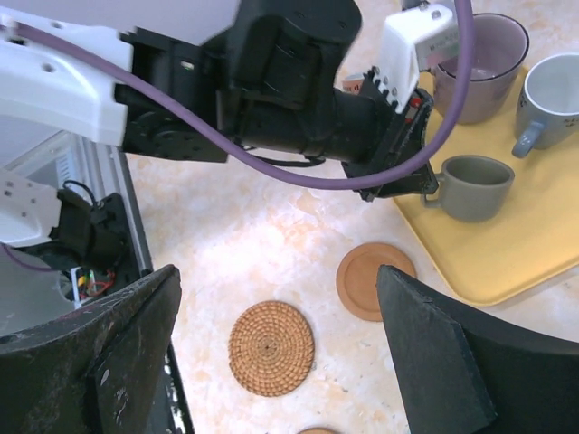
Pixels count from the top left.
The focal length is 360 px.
Query: Of left or right, which half of the picture lacks the mauve mug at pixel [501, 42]?
1. left
2. right
Result: 1
Query: With the camera turning rightward, would whatever is at the centre of the current view leave the shot later or earlier than the mauve mug?
1. earlier
2. later
Result: 1
Query: Would telling the robot to swing its gripper leftward in the camera frame send it away from it or toward it, with respect to the grey-blue cup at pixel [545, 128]?
1. away from it
2. toward it
Result: 1
Query: To line up the gripper with the grey-blue cup, which way, right or left, should the grey-blue cup be moved in the camera's view?
1. right
2. left
Result: 2
